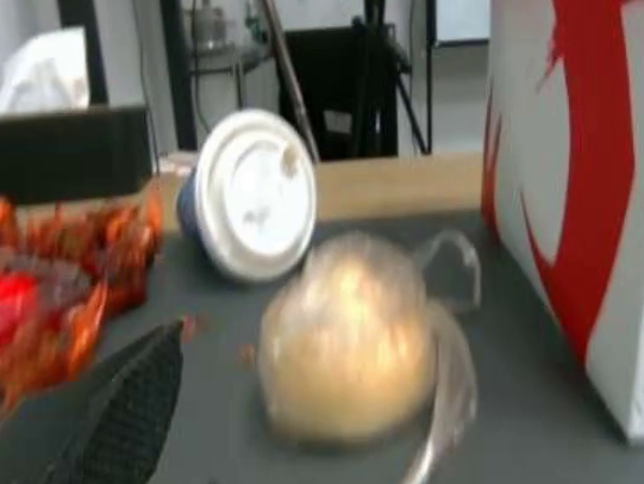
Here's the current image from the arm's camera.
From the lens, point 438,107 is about 273 centimetres away.
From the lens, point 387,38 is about 203 centimetres away.
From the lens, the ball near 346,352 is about 24 centimetres away.
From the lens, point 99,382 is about 10 centimetres away.
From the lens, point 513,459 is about 23 centimetres away.
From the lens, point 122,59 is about 115 centimetres away.
